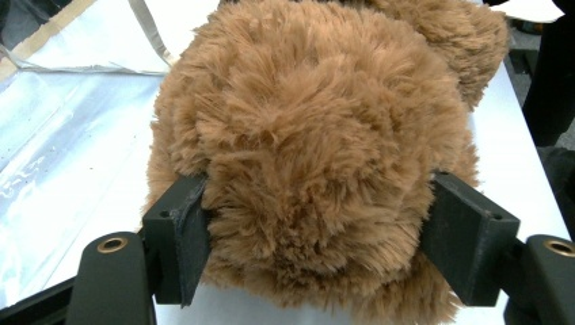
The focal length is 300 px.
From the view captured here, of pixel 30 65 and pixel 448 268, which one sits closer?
pixel 448 268

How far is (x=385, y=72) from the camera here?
78mm

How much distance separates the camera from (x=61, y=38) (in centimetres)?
35.5

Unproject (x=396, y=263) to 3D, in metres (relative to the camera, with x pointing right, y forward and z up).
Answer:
(0.029, 0.079, -0.027)

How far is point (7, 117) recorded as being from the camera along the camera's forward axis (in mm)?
282

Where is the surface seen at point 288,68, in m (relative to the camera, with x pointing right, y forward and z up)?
(0.000, 0.079, 0.025)

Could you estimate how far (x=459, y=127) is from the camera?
83mm

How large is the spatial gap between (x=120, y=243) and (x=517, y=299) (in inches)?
3.38

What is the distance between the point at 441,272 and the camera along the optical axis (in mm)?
79

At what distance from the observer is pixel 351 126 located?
7.4 cm

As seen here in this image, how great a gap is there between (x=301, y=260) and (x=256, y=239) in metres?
0.01

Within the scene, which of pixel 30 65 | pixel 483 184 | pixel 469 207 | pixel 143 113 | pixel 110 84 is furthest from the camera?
pixel 30 65

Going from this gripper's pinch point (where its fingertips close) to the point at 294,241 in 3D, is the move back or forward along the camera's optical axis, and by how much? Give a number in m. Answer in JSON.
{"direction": "back", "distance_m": 0.036}

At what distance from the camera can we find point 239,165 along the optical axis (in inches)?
3.08

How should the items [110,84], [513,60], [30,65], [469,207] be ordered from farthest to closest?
[513,60] → [30,65] → [110,84] → [469,207]

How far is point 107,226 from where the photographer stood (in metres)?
0.20

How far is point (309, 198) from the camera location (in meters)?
0.07

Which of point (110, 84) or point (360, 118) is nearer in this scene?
point (360, 118)

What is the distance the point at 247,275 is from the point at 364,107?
5.9 centimetres

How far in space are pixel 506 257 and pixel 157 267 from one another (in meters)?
0.08

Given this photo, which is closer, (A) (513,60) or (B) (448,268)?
(B) (448,268)

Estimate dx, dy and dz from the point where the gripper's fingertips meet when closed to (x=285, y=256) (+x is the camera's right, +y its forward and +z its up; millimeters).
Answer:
(-10, -34, -18)

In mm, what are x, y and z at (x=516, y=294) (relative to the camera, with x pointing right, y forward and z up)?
(49, 62, -28)

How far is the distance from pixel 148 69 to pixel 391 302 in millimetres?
301

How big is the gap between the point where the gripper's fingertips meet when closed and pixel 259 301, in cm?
8.9

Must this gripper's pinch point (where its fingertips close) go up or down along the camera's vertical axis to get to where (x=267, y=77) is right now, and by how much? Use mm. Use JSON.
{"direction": "up", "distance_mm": 30}

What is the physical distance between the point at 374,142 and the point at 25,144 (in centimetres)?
31.4
